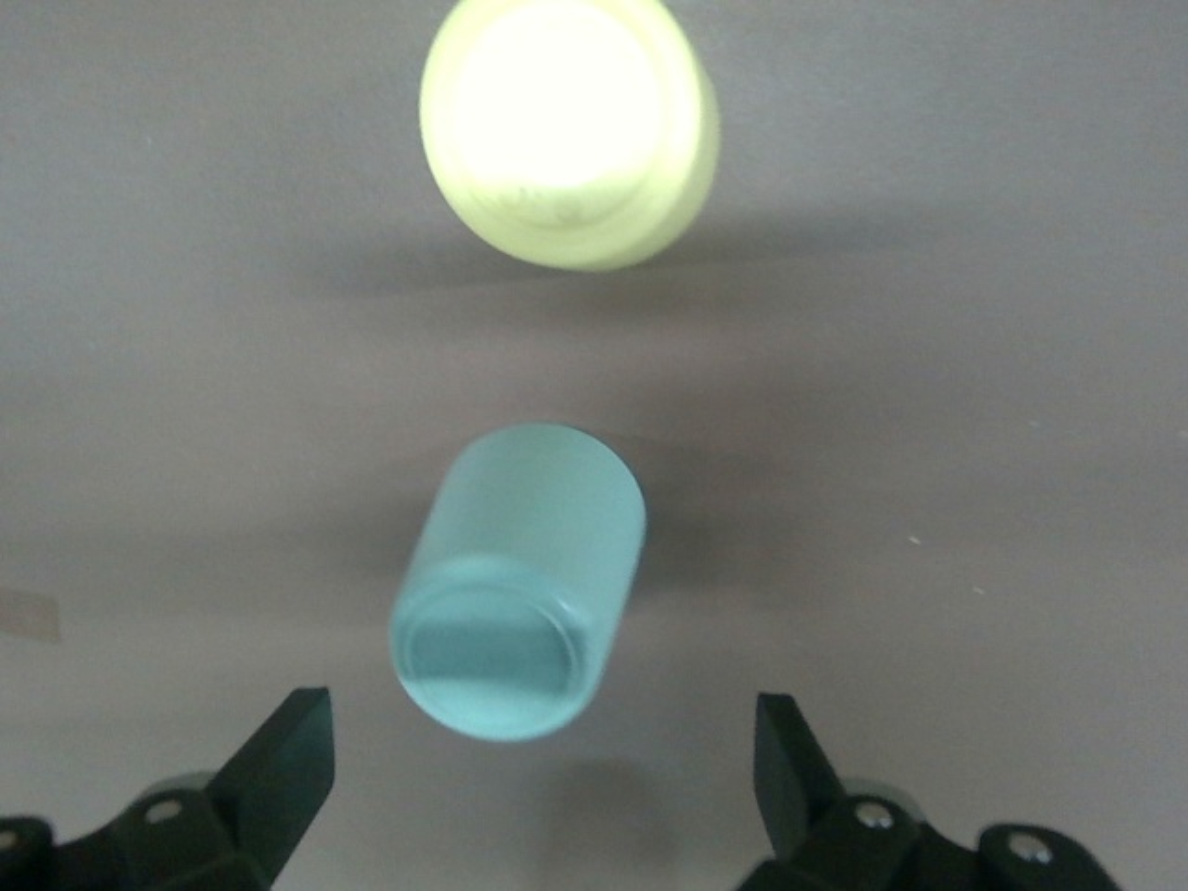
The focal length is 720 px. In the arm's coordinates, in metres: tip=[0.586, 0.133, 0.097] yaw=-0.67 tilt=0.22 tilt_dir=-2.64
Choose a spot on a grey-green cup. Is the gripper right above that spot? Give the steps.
Grey-green cup: pixel (516, 587)
Spot straight below the gripper: (560, 667)
Error right in the image ≈ -0.010 m
Error up in the image ≈ 0.022 m
Image right, in the arm's axes = (cos(yaw), sin(yaw)) = (cos(-0.67), sin(-0.67)) = (0.784, -0.621)
Image up, in the arm's axes = (-sin(yaw), cos(yaw)) = (0.621, 0.784)
Move = error right * image right + error up * image up = -0.010 * (0.784, -0.621) + 0.022 * (0.621, 0.784) = (0.006, 0.023) m
Target = tip + move = (0.586, 0.133) + (0.006, 0.023) = (0.592, 0.156) m
Distance to move = sqrt(0.006^2 + 0.023^2) = 0.024 m
Lined up (within 0.02 m)? 0.024 >= 0.02, so no
